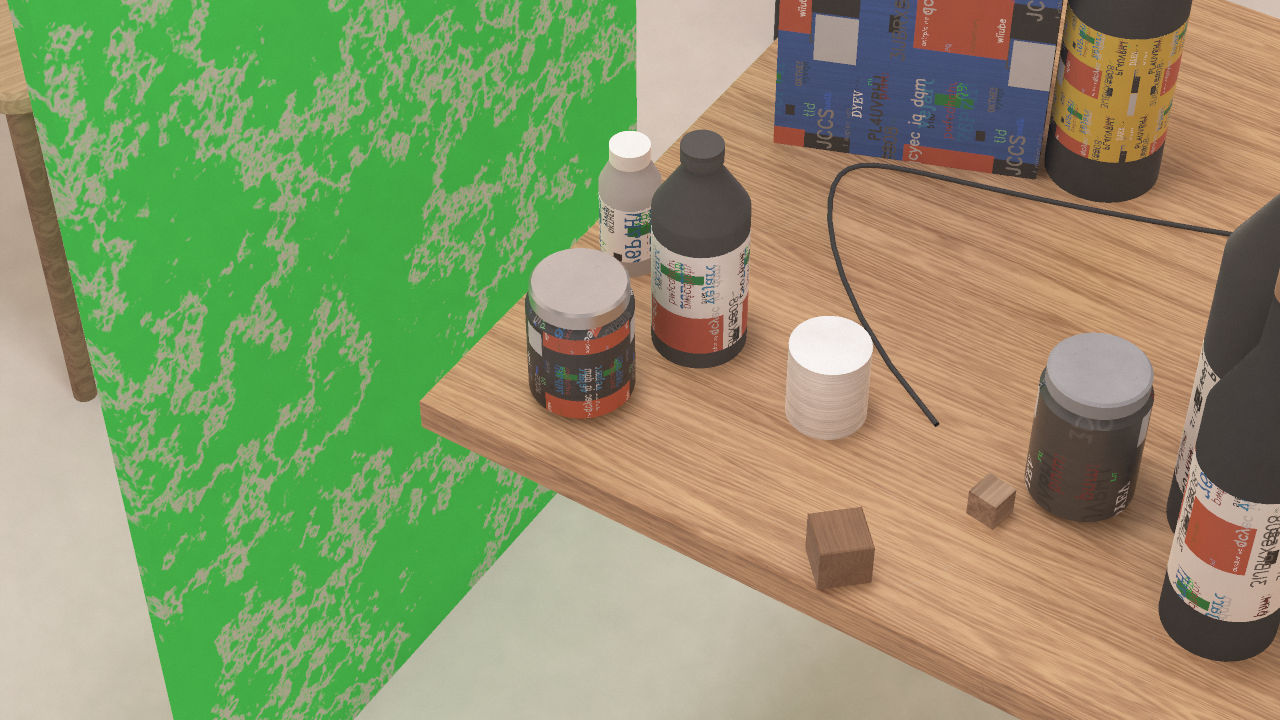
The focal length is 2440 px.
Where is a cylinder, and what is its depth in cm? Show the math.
Pixel: (828, 377)
Endpoints: (825, 439), (832, 316)
Apparent span = √((832 - 825)² + (439 - 316)²) = 123 px
True span ≈ 8.4 cm
Distance = focal length · true span / apparent span = 2440 · 8.4 / 123 = 166.6 cm
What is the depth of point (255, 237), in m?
2.013
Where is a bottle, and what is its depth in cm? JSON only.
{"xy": [628, 201], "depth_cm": 173.9}
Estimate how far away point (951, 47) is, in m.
1.797
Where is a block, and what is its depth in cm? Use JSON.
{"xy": [991, 501], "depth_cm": 160.6}
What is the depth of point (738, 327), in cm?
171.5
